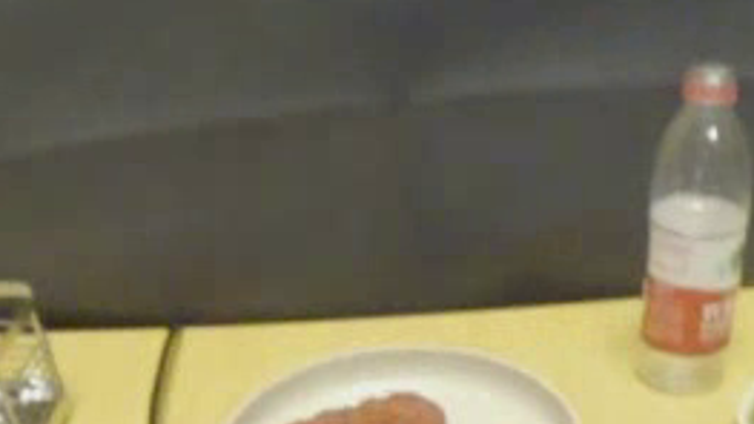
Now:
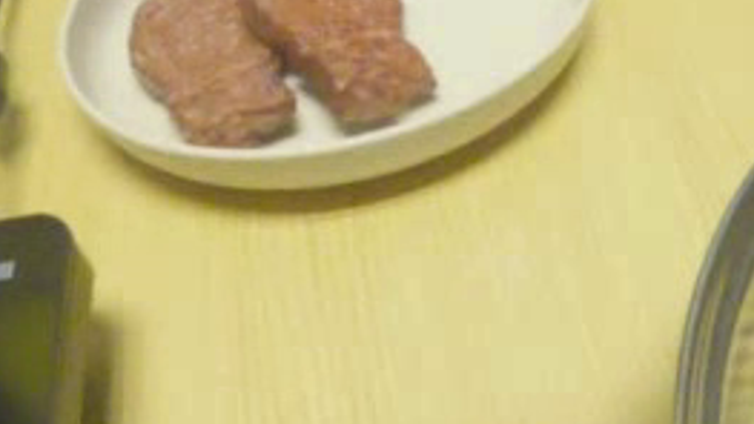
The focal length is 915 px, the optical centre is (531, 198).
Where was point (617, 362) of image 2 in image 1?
out of view
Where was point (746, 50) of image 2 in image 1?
out of view
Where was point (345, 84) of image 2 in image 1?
out of view
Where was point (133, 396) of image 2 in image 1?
out of view
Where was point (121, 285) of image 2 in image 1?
out of view
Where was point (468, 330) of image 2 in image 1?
out of view
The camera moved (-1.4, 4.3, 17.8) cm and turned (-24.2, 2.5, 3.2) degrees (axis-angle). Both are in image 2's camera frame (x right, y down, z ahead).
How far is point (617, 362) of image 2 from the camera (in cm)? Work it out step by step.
Match in image 1: out of view, so can't triangulate
Depth by eye ≈ 24.8 cm
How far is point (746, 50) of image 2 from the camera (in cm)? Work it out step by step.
Match in image 1: out of view, so can't triangulate
Depth by eye ≈ 34.3 cm
